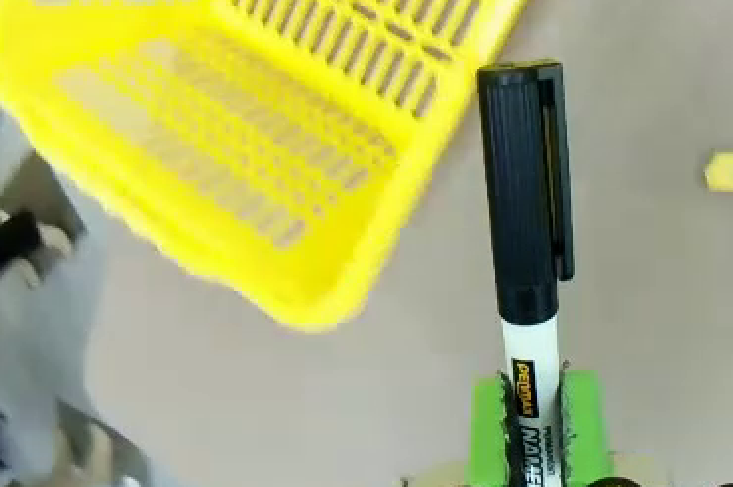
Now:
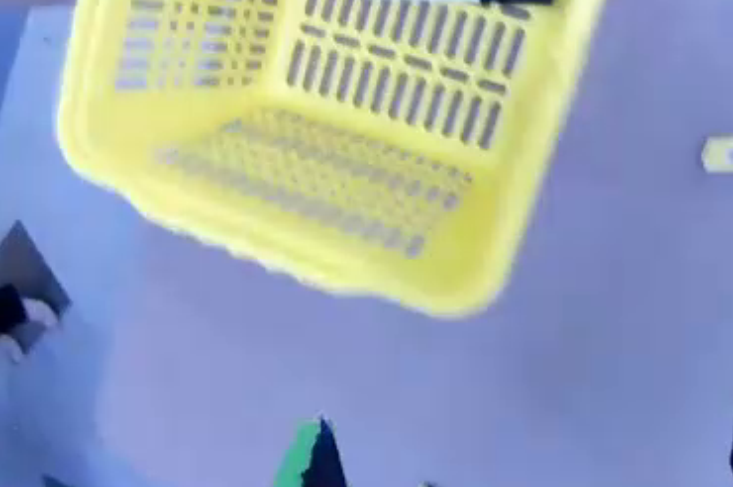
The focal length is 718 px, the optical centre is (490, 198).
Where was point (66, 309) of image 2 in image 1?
[81, 236]
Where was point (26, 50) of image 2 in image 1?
out of view
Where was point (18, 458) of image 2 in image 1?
[32, 380]
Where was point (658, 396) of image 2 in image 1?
[638, 416]
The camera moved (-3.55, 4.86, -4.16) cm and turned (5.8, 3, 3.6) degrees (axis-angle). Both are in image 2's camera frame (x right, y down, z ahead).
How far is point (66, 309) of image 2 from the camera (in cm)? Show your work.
Same point in image 1: (81, 236)
Lens distortion: too large to triangulate
Estimated depth: about 168.6 cm
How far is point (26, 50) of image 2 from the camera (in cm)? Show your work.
Same point in image 1: out of view, so can't triangulate
Estimated depth: about 157.5 cm
